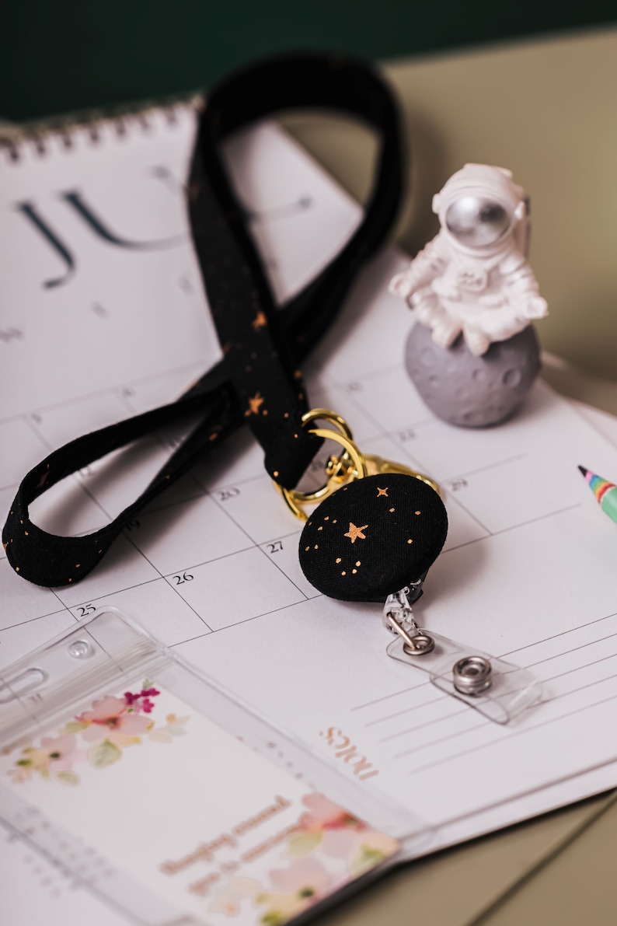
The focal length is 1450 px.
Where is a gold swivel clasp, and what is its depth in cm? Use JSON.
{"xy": [343, 464], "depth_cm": 37.8}
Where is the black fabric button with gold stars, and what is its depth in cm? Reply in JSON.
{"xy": [374, 538], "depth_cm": 34.9}
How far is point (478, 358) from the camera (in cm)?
38.8
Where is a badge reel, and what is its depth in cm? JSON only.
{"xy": [399, 556], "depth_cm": 34.5}
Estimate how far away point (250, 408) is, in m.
0.406
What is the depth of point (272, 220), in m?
0.502
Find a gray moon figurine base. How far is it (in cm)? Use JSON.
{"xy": [472, 376], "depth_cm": 38.9}
